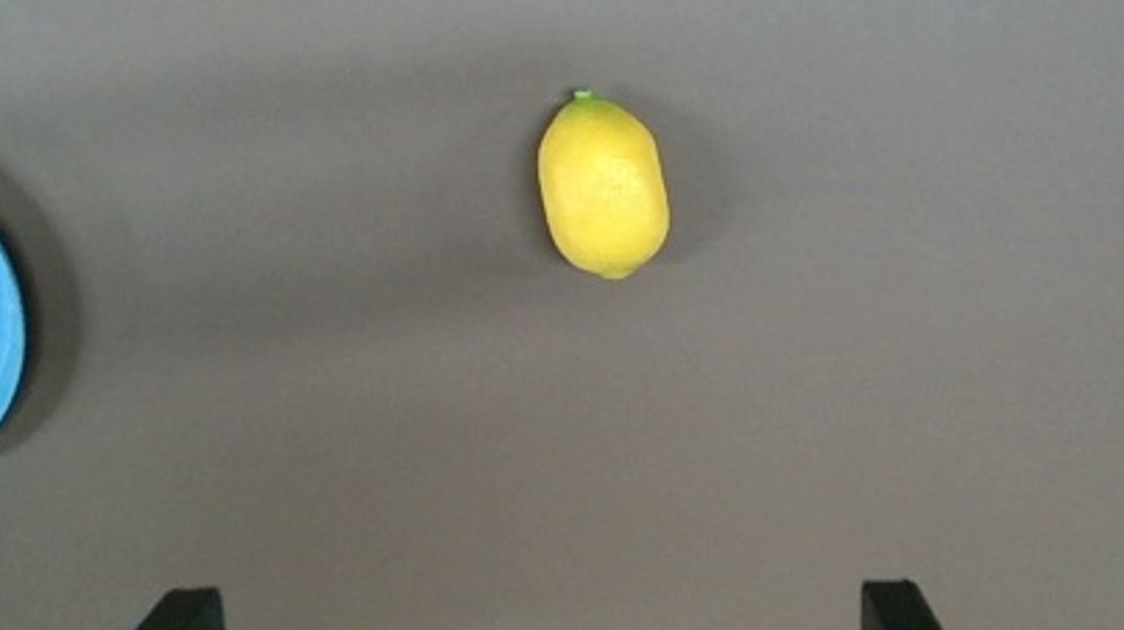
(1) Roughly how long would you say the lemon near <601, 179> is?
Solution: 3.7 inches
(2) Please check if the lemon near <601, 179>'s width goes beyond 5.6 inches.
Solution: Nope
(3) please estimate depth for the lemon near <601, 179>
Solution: 19.7 inches
